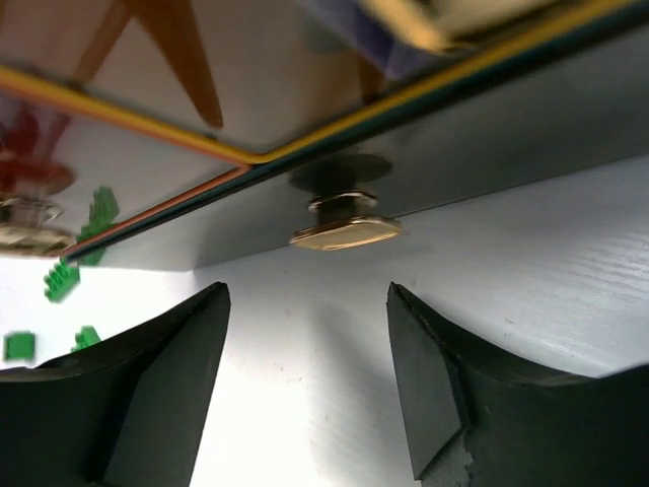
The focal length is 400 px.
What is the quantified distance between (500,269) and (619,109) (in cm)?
7.0

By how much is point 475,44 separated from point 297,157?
0.180ft

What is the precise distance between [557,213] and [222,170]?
11.5cm

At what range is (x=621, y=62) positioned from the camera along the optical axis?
76mm

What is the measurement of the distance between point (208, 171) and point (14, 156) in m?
0.048

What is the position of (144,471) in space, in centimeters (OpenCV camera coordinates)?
(-3.7, 4.6, 8.1)

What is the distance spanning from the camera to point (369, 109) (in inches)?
3.51

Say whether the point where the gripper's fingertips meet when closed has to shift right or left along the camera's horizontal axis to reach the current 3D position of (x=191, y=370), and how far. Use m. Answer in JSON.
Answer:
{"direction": "left", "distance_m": 0.030}

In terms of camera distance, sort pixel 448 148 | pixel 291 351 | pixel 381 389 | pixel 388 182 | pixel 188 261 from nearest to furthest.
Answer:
pixel 448 148
pixel 388 182
pixel 381 389
pixel 291 351
pixel 188 261

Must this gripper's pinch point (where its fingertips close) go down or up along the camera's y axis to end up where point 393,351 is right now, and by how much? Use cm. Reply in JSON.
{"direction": "down", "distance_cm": 1.9}

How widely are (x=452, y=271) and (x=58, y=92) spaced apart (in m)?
0.139

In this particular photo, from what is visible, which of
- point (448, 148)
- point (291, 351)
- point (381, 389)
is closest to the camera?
point (448, 148)

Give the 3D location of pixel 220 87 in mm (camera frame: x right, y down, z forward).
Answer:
(-21, -32, 78)

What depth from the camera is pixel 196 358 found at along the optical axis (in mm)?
110

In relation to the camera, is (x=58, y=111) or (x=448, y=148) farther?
(x=448, y=148)

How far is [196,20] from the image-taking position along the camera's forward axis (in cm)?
6.2

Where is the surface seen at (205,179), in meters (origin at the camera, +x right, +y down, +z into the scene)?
(-0.037, -0.022, 0.122)

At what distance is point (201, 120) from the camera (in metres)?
0.089

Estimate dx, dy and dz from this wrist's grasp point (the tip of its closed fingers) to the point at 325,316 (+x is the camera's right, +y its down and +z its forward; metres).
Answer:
(0.006, 0.017, 0.050)

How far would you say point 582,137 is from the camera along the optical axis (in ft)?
0.352

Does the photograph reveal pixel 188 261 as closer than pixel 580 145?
No

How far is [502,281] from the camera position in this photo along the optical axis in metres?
0.148

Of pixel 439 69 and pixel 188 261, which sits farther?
pixel 188 261

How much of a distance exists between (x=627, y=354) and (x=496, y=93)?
9.6 cm

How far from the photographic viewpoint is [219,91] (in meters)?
0.079

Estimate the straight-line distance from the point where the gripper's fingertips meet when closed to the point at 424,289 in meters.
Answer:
0.052

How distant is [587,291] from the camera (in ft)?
0.430
